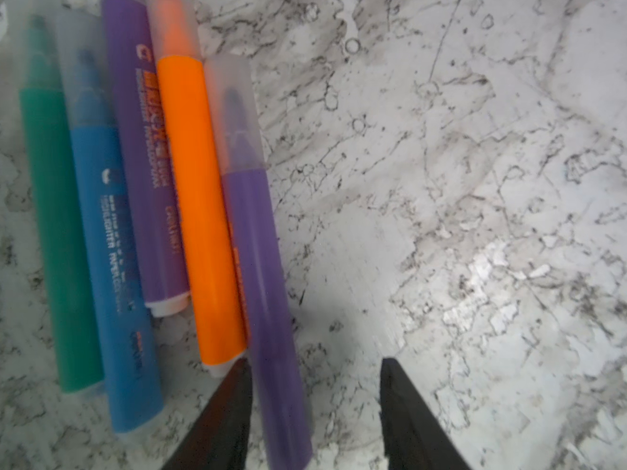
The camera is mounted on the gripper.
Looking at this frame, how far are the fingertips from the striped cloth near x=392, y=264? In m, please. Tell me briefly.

There isn't a striped cloth in this view.

Teleop check — nudging the hand 0.08 metres forward, would it still be short of the pen caps near x=235, y=114? Return a boolean.

false

which way to nudge the arm for the outer purple pen near x=265, y=286, left or right
Answer in a sentence.

The side of the gripper that the outer purple pen near x=265, y=286 is on is the left.

